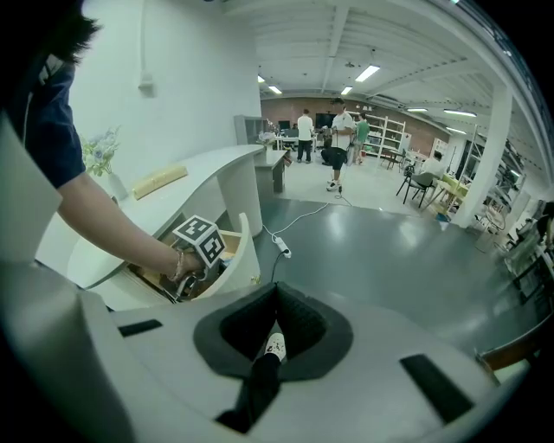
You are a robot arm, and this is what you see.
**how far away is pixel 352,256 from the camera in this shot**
about 965 millimeters

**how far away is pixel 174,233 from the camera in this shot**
about 212 millimeters

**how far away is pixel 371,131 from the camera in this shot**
about 3972 millimeters

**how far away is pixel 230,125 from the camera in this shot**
about 1228 millimeters

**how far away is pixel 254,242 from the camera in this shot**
about 1142 millimeters

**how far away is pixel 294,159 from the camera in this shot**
about 4026 millimeters

